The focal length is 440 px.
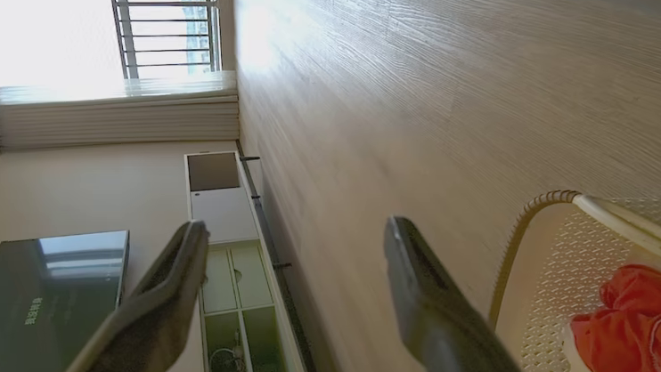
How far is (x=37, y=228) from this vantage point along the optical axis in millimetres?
2538

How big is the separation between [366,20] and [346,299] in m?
0.868

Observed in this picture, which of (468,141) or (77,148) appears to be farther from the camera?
(77,148)

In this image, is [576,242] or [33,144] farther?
[33,144]

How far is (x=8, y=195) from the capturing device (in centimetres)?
282.1

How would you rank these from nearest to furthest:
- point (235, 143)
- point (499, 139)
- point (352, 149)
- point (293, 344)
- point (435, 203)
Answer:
point (499, 139), point (435, 203), point (352, 149), point (293, 344), point (235, 143)

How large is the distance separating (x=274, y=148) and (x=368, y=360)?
1.238m

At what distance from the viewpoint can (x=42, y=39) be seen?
3.131 m

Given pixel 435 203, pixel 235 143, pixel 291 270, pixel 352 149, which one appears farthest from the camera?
pixel 235 143

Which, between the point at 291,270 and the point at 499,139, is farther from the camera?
the point at 291,270

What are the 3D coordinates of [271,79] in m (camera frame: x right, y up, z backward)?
(-0.300, 0.538, -2.196)

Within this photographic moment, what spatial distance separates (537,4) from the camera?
1.876ft

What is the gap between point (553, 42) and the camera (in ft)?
1.827

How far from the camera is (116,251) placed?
2.273 meters

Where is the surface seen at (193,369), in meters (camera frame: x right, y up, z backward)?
(-0.556, -0.748, -1.796)

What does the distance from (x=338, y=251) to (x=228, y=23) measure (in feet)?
8.325

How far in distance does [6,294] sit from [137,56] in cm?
211.9

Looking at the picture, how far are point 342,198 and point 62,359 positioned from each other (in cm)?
132.9

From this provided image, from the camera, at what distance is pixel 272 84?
7.242 ft

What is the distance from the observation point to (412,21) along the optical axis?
860 mm

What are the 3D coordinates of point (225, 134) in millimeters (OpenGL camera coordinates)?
(-883, 430, -3653)

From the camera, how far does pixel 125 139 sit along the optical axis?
11.316ft

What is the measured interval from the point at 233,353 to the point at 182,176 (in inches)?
70.14
